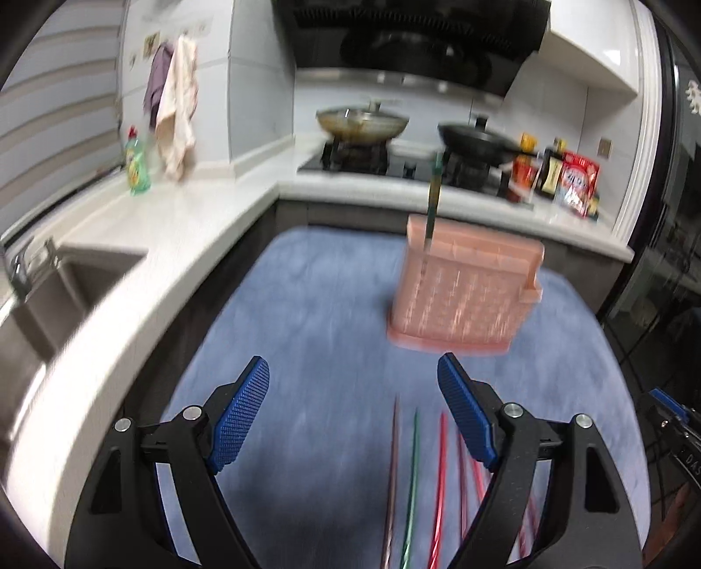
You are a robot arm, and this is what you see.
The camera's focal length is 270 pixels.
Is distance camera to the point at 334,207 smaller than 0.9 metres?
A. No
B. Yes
B
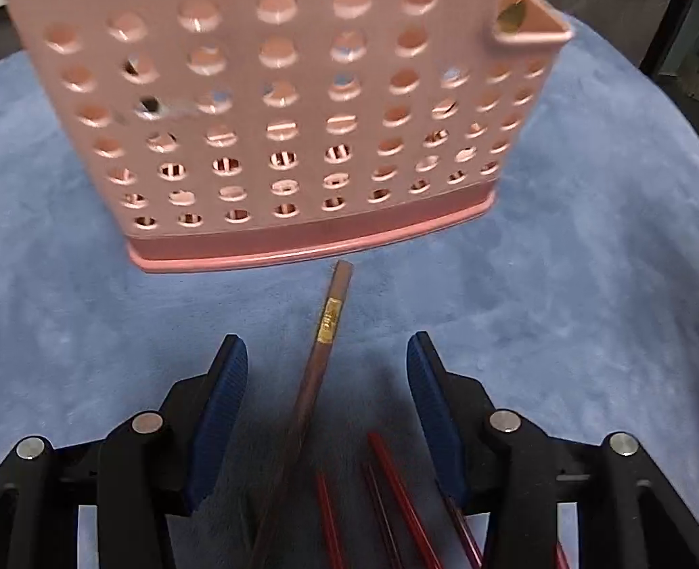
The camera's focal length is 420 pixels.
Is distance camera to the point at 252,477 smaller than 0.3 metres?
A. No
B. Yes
B
